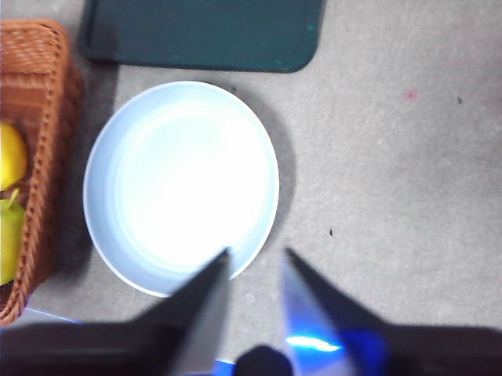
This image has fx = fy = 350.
How far must the end effector move forward until its tips are level with the empty plate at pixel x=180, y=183?
0.224 m.
which way to nudge the arm for the empty plate, left or right
Left.
